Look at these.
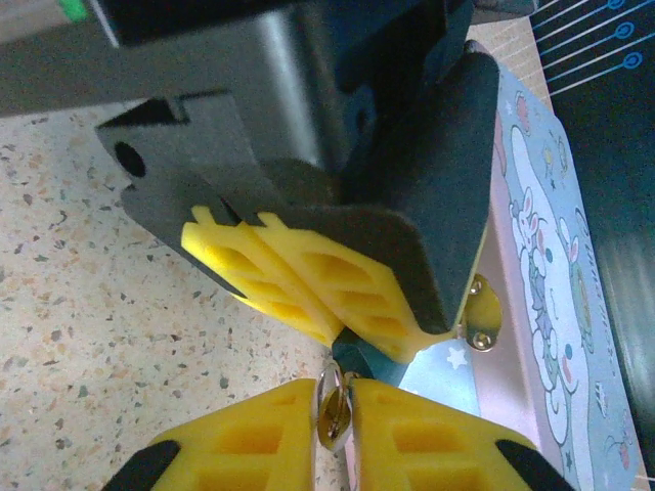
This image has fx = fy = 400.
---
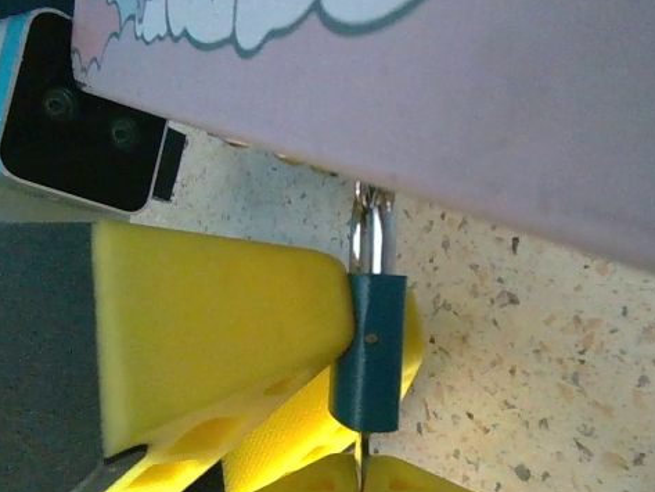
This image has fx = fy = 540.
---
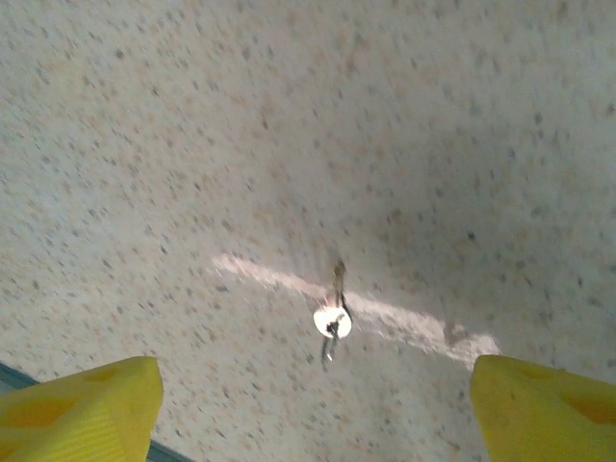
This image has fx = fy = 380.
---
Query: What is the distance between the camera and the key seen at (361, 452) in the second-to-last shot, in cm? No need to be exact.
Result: 9
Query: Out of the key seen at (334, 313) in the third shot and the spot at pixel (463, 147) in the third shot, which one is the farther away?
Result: key seen at (334, 313) in the third shot
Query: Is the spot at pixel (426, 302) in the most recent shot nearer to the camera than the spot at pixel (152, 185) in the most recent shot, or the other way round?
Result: spot at pixel (426, 302) in the most recent shot
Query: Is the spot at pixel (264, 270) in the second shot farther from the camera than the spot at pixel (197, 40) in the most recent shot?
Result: no
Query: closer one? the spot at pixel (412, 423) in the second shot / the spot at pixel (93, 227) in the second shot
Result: spot at pixel (93, 227) in the second shot
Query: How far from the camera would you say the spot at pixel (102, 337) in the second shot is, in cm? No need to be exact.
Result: 7
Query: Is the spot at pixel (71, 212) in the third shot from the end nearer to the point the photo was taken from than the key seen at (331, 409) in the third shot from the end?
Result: no
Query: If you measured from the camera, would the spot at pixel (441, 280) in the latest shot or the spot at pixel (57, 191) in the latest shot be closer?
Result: spot at pixel (441, 280) in the latest shot
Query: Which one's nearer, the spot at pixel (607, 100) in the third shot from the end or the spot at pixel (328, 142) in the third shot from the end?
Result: spot at pixel (328, 142) in the third shot from the end
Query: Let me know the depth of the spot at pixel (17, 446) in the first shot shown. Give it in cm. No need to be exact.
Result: 9
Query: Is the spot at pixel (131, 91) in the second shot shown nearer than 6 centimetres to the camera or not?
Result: no
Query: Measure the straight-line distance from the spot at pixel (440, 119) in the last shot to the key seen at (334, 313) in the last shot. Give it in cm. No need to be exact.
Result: 8
